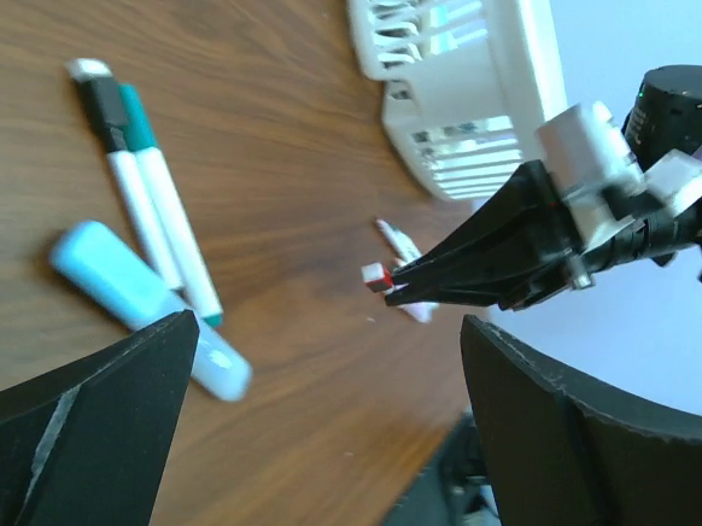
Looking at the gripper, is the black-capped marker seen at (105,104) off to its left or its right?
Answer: left
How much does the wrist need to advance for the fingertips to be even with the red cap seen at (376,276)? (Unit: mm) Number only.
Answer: 94
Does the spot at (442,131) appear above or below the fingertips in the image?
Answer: Above
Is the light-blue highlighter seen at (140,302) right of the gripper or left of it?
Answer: left
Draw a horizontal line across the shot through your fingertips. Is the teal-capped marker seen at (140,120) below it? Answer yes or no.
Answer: No
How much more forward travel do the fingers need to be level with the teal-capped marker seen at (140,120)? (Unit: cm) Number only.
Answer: 11
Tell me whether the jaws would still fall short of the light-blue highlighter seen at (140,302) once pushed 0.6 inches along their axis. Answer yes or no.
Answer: Yes
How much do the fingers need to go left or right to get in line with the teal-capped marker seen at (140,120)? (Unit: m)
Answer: left: 0.09
